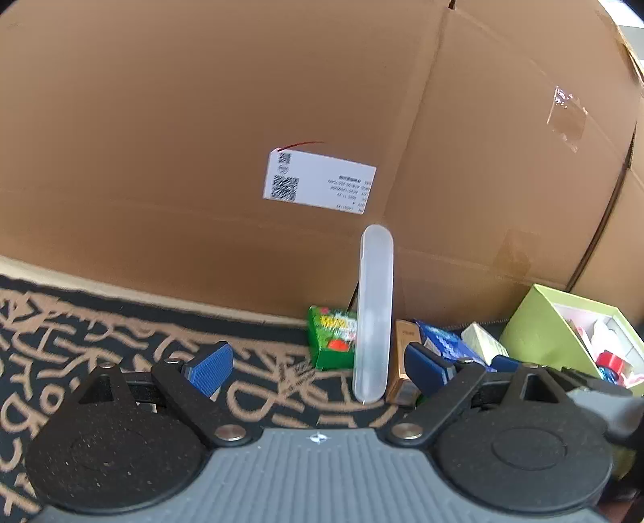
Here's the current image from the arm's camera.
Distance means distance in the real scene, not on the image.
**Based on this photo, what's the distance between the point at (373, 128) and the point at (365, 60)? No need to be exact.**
2 inches

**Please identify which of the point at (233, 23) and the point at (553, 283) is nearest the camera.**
The point at (233, 23), by the look of it.

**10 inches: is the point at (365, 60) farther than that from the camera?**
no

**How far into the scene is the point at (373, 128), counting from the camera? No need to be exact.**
Looks like 8 inches.

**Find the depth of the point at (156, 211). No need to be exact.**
The camera is 8 inches from the point at (156, 211).

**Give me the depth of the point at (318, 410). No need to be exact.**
Estimated at 8 inches.

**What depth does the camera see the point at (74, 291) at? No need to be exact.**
8 inches, roughly.

